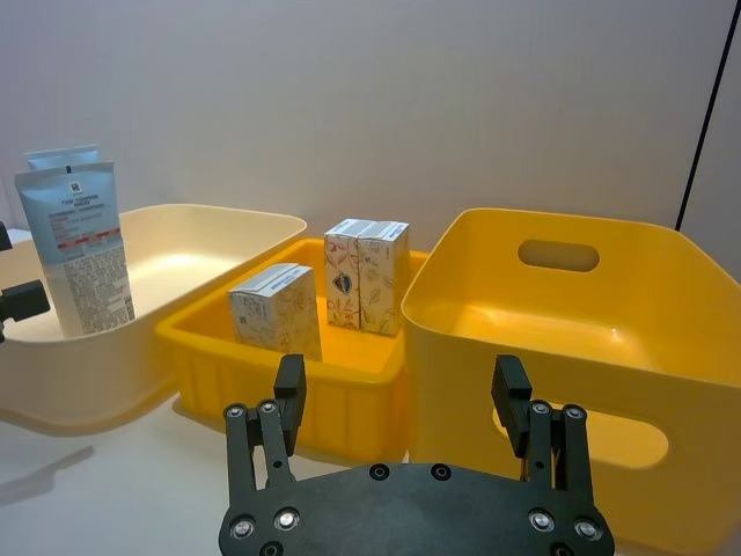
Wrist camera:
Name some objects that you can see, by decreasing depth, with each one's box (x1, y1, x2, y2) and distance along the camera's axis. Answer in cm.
large yellow plastic bin: [403, 209, 741, 554]; 45.8 cm
light blue tube: [27, 145, 100, 170]; 44.2 cm
small patterned box: [324, 219, 375, 329]; 43.4 cm
small patterned box: [359, 221, 410, 335]; 41.7 cm
light blue tube: [15, 162, 134, 337]; 32.4 cm
small patterned box: [229, 263, 322, 360]; 30.2 cm
cream plastic bin: [0, 205, 306, 433]; 29.9 cm
large yellow plastic bin: [156, 239, 408, 461]; 28.4 cm

